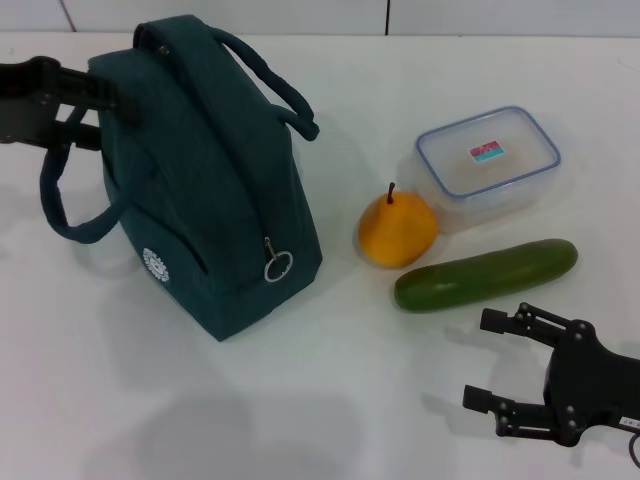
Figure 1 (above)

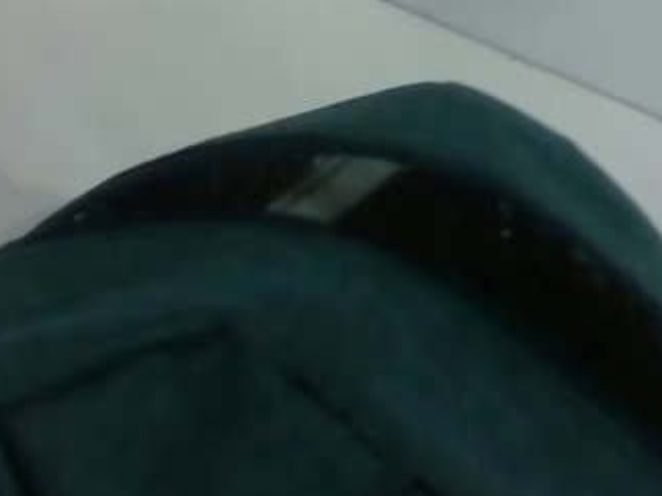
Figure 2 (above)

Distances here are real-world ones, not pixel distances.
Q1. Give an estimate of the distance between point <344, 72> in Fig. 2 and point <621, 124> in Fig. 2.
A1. 21.5 centimeters

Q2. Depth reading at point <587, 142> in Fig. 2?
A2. 63.6 centimeters

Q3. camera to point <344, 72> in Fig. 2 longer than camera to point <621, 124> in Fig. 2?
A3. No

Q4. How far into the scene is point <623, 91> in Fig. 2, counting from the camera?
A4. 66.0 centimeters

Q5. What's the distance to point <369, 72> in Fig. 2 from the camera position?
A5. 52.3 centimeters

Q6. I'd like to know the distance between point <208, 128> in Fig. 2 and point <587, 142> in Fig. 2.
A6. 26.0 centimeters

